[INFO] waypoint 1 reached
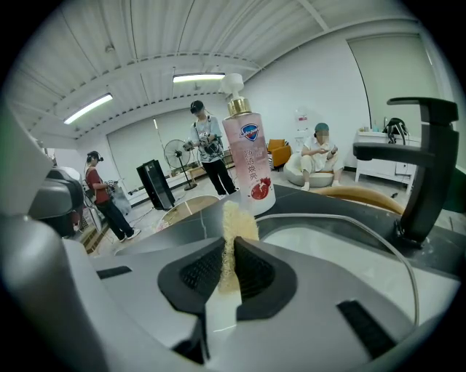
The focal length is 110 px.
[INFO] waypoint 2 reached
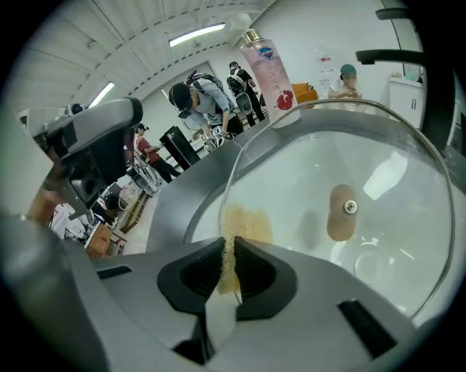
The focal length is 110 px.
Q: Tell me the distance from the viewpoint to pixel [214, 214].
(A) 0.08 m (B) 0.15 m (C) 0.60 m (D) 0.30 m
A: B
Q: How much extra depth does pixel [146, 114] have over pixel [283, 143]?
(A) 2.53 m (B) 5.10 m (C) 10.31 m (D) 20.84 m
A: A
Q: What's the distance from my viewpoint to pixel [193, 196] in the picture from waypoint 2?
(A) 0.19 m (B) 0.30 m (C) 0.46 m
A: A
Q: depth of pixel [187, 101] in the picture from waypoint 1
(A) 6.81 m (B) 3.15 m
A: B
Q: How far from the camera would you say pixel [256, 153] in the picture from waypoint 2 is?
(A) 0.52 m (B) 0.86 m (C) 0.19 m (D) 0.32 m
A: C
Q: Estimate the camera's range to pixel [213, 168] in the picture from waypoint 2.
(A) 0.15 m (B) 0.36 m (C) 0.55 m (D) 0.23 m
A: D
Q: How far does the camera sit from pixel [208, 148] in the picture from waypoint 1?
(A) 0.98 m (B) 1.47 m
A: B
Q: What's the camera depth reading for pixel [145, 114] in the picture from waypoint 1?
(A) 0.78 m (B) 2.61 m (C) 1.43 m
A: B
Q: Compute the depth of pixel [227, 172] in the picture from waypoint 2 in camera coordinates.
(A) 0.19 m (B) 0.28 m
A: A
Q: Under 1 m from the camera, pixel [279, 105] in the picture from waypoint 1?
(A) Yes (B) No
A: B
